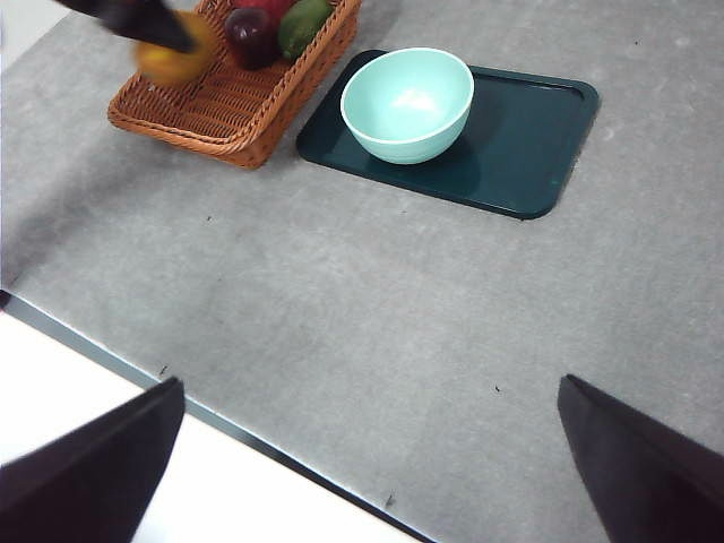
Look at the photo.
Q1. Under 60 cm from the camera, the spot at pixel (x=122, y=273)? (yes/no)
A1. yes

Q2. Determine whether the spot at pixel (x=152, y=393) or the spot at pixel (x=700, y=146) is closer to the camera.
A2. spot at pixel (x=152, y=393)

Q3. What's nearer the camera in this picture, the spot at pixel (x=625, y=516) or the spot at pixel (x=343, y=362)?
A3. spot at pixel (x=625, y=516)

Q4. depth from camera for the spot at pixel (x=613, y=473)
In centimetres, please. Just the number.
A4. 9.9

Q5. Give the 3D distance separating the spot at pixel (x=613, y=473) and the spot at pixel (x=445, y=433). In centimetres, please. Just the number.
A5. 27.0

